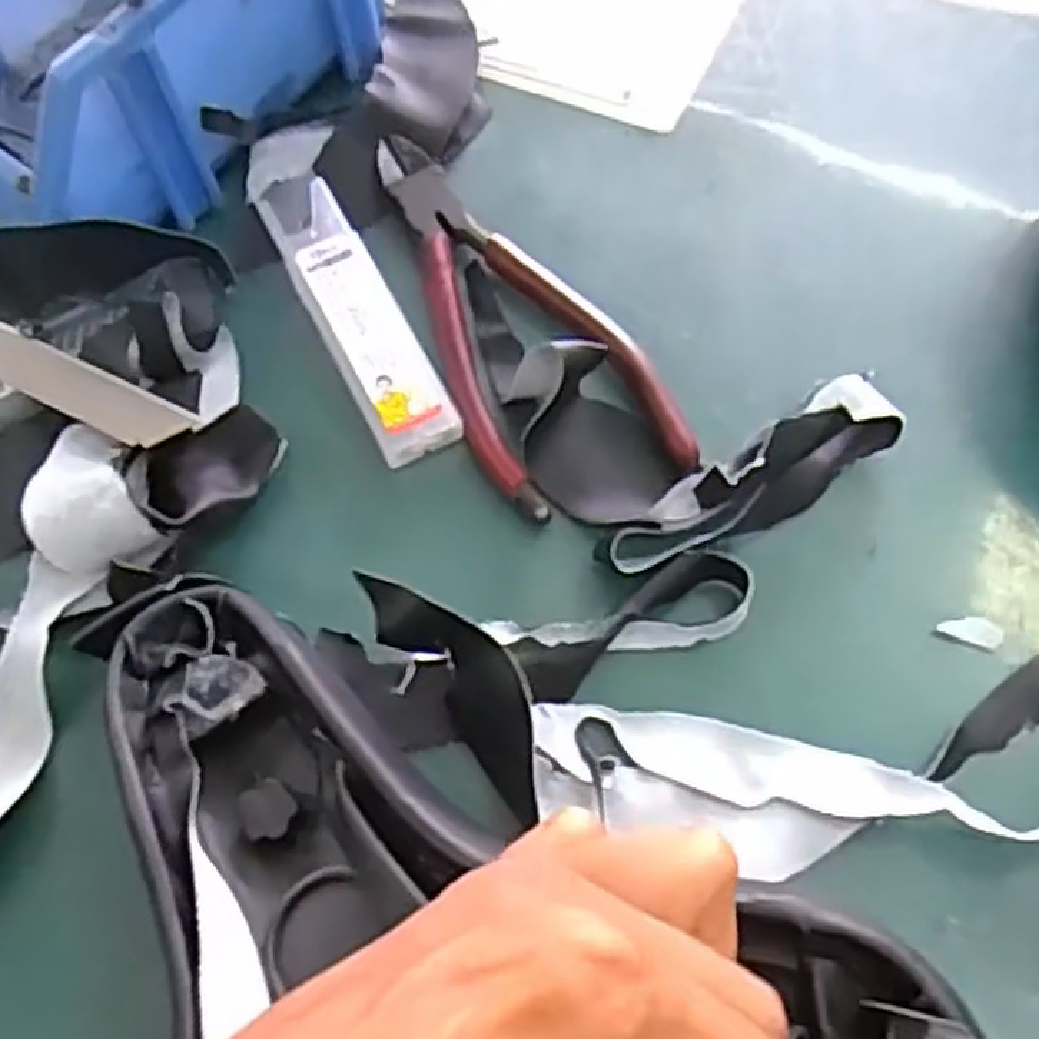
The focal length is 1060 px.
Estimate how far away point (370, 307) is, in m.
0.334
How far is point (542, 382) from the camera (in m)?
0.337
